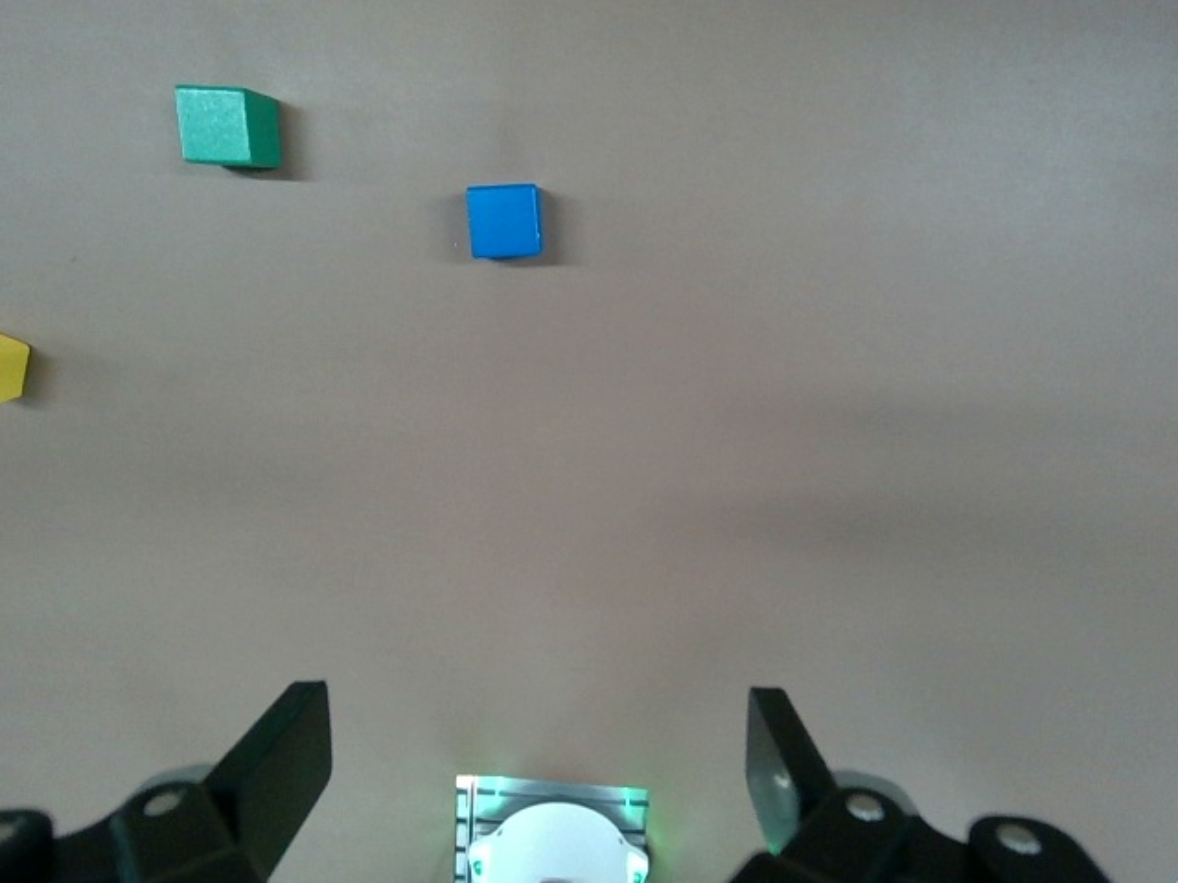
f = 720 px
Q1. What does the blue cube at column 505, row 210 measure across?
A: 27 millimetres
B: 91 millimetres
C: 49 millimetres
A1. C

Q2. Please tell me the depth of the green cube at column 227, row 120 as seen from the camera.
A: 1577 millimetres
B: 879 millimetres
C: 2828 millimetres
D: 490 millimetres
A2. D

